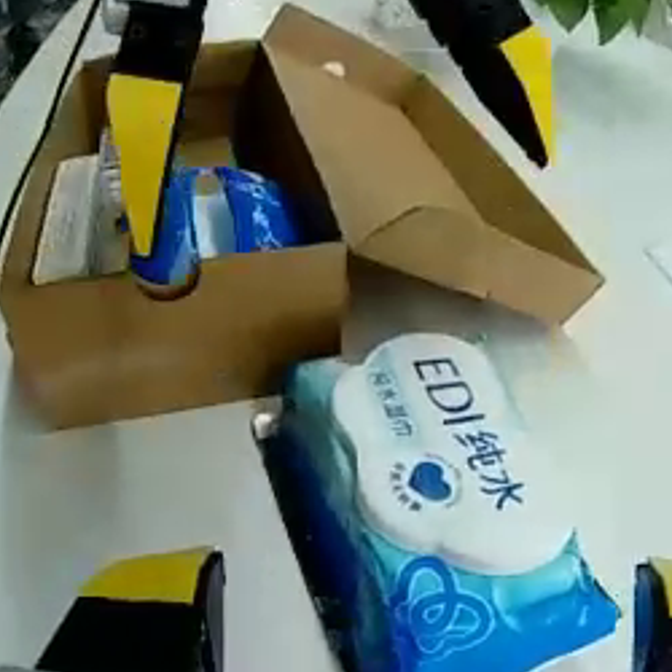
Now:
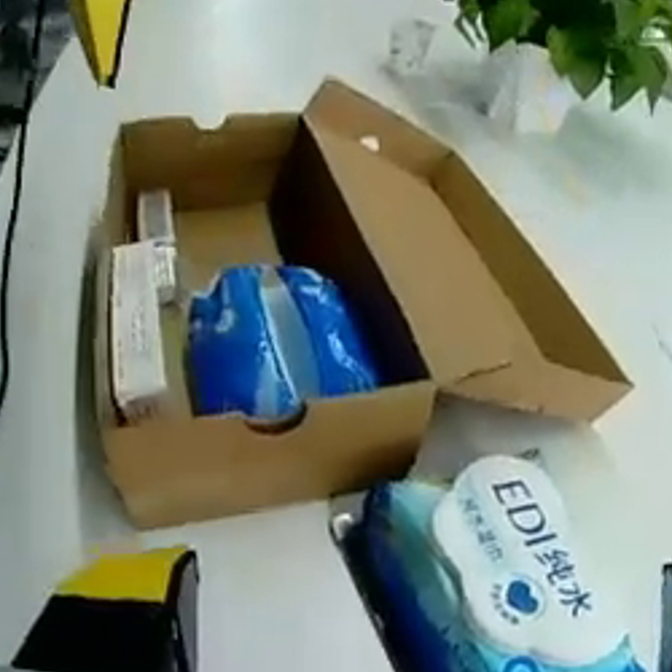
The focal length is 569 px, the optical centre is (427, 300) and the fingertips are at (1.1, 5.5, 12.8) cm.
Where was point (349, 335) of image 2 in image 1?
[280, 224]
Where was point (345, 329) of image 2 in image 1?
[277, 219]
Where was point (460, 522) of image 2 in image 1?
[366, 395]
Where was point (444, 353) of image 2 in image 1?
[360, 215]
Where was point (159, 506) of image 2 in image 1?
[66, 390]
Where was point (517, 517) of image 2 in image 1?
[438, 394]
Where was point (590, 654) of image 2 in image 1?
[521, 560]
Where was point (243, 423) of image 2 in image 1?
[137, 286]
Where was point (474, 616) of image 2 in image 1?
[366, 500]
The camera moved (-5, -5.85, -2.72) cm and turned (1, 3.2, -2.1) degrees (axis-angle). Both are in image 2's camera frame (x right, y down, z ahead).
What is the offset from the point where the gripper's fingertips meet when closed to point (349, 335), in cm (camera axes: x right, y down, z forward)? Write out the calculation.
Match in image 1: (280, 224)
Lens distortion: small
With the camera's turn undone = (280, 224) rotated by (-1, -3.2, 2.1) degrees = (249, 227)
Disparity in y = 227 − 335 = -108 px
Pixels from centre = 227 − 300 = -73 px
Depth = (focal length × move down − pixels from centre × move ahead) ÷ disparity = (569 × (-5.85) − (-73) × (-2.72)) ÷ (-108) = (-3328.65 − 198.56) ÷ (-108) = -3527.21 ÷ (-108) = 32.7 cm
Right of the camera = (x − centre x) × depth ÷ focal length = (349 − 427) × 32.7 ÷ 569 = -4.5 cm
Down from the camera = (y − centre y) × depth ÷ focal length = (335 − 300) × 32.7 ÷ 569 = 2.0 cm
Offset = (right, down, depth) − fingertips = (-4.5, 2.0, 32.7) − (1.1, 5.5, 12.8) = (-5.6, -3.5, 19.9) cm
Between the fingers? no
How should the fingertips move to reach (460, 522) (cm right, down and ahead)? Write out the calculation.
Match in image 1: (366, 395)
Lens distortion: small
With the camera's turn undone = (366, 395) rotated by (-1, -3.2, 2.1) degrees = (330, 403)
Disparity in x = 330 − 460 = -130 px
Pixels from centre = 330 − 427 = -97 px
Depth = (focal length × move right − pixels from centre × move ahead) ÷ disparity = (569 × (-5) − (-97) × (-2.72)) ÷ (-130) = (-2845 − 263.84) ÷ (-130) = -3108.84 ÷ (-130) = 23.9 cm
Right of the camera ≈ 1.5 cm
Down from the camera ≈ 9.9 cm
Offset = (right, down, depth) − fingertips = (1.5, 9.9, 23.9) − (1.1, 5.5, 12.8) = (0.4, 4.4, 11.1) cm
Between the fingers? no
